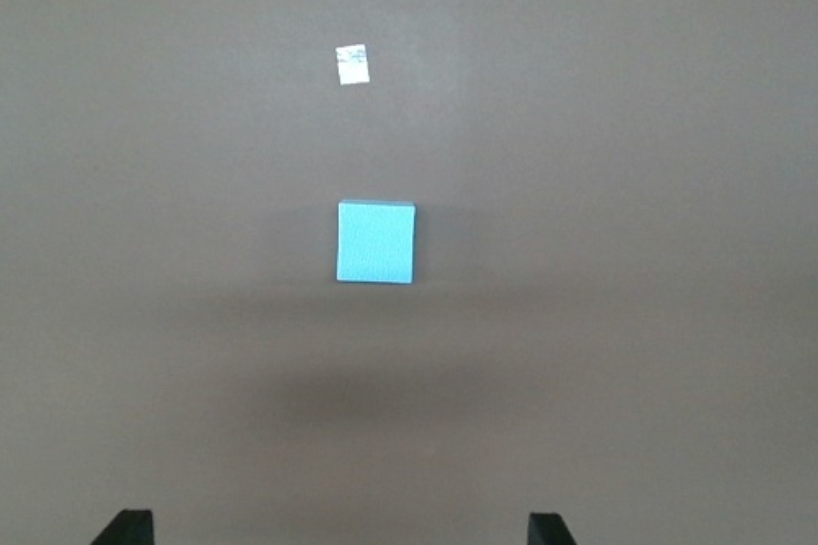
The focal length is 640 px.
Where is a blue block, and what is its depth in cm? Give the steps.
Position in the image: (375, 229)
Endpoints: (374, 283), (377, 202)
Apparent size = sqrt((377 - 374)^2 + (283 - 202)^2) = 81 px
Physical size: about 6.4 cm
Distance = focal length * physical size / apparent size = 640 * 6.4 / 81 = 50.6 cm
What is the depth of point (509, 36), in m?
0.516
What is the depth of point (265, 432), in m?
0.585
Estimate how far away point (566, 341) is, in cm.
57.0
